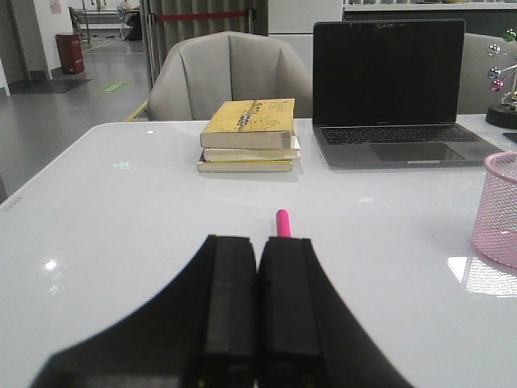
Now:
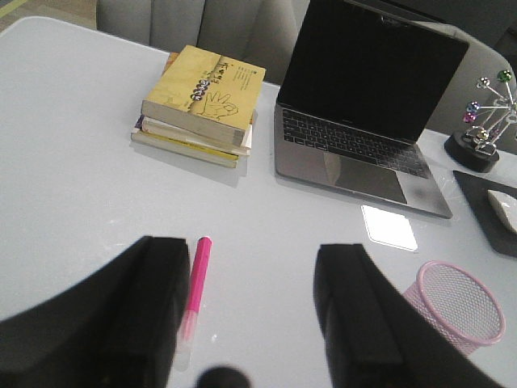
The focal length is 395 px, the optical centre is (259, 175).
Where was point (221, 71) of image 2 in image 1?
[257, 107]
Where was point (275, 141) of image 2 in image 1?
[322, 148]
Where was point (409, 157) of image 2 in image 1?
[454, 131]
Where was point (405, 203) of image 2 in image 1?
[464, 159]
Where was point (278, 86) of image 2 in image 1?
[310, 118]
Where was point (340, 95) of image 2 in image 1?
[367, 101]
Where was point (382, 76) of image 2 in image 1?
[398, 72]
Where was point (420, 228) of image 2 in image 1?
hidden
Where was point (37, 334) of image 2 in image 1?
on the gripper
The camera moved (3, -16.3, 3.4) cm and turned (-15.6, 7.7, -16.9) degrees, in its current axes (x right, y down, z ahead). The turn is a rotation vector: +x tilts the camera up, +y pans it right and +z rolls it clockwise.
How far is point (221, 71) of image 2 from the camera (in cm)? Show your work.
Same point in image 1: (257, 107)
Lens distortion: small
Corrected for the turn = (257, 107) rotated by (15.6, -7.7, 16.9) degrees = (240, -17)
Parallax in y = -17 - 71 = -88 px
Pixels from centre = -17 - 175 = -192 px
Depth = (focal length * move down - pixels from centre * move ahead) / parallax = (395 * (-16.3) - (-192) * 3.4) / (-88) = (-6438.5 - (-652.8)) / (-88) = -5785.7 / (-88) = 65.7 cm
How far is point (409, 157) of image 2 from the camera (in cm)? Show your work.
Same point in image 1: (454, 131)
Lens distortion: small
Corrected for the turn = (454, 131) rotated by (15.6, -7.7, 16.9) degrees = (420, 76)
Parallax in y = 76 - 157 = -81 px
Pixels from centre = 76 - 175 = -99 px
Depth = (focal length * move down - pixels from centre * move ahead) / parallax = (395 * (-16.3) - (-99) * 3.4) / (-81) = (-6438.5 - (-336.6)) / (-81) = -6101.9 / (-81) = 75.3 cm
